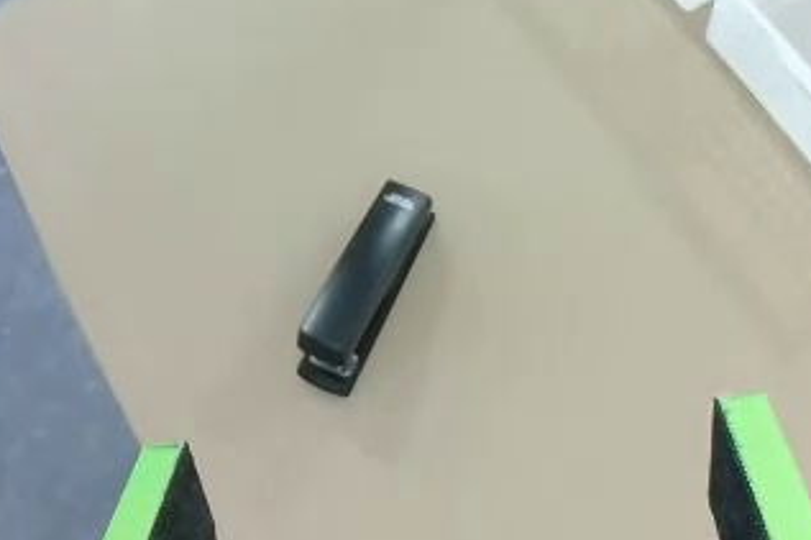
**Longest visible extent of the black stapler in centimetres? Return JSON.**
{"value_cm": 11.9}

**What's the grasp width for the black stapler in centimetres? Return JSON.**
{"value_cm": 3.6}

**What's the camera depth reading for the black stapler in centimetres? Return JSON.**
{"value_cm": 47.1}

